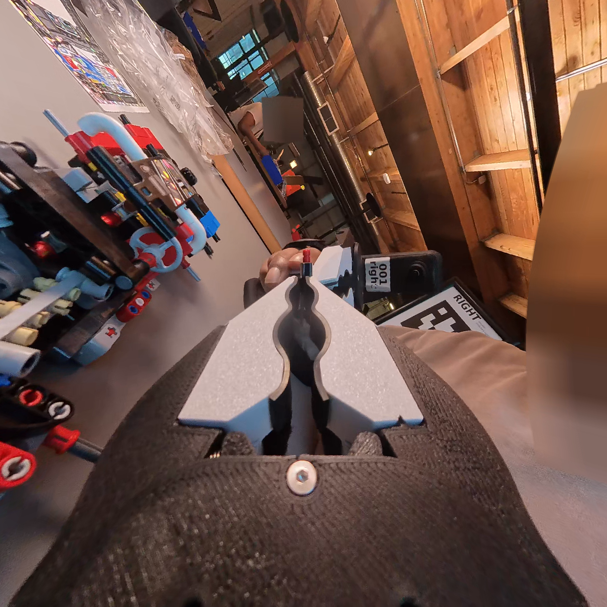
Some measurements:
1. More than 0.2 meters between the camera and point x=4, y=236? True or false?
False.
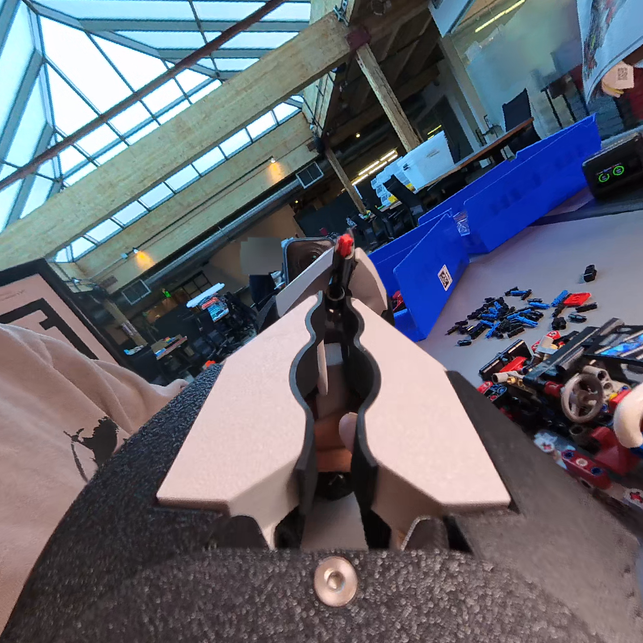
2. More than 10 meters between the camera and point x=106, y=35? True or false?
False.
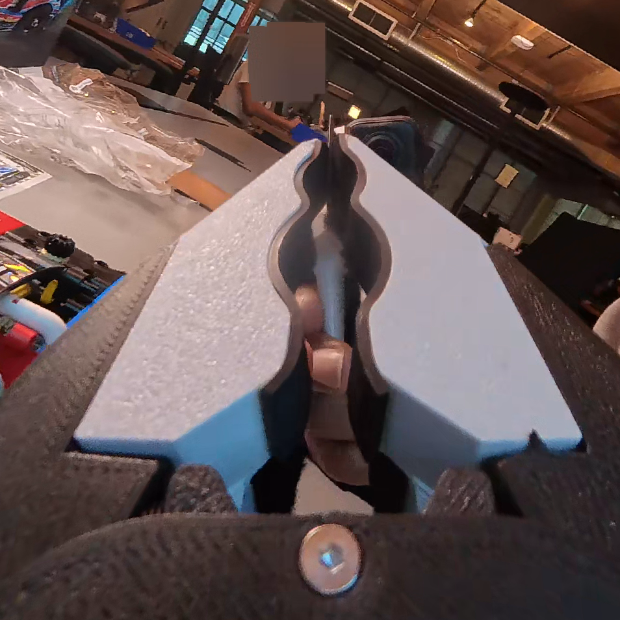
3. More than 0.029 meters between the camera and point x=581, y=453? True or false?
True.
